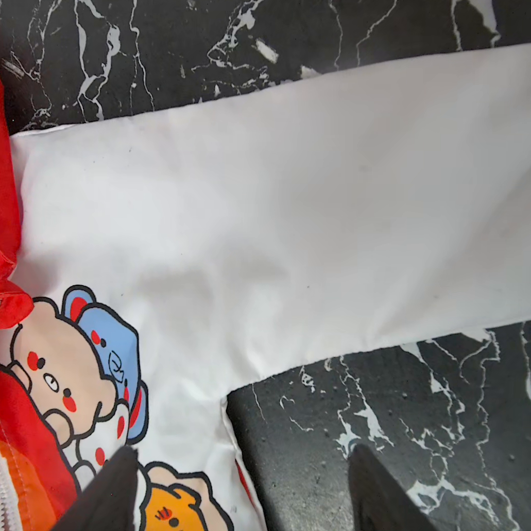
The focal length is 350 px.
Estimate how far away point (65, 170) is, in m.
0.233
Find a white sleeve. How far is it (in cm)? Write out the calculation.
Position in the image: (373, 207)
Endpoints: (315, 79), (368, 349)
Span in pixels = √((368 − 315)² + (349 − 79)²) = 275 px
True span ≈ 14.2 cm
Distance from the camera = focal length × true span ÷ span in pixels = 350 × 14.2 ÷ 275 = 18.1 cm
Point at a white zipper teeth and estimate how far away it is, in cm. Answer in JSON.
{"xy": [6, 512], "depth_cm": 23.6}
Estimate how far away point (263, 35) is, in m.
0.215
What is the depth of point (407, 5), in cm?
18.9
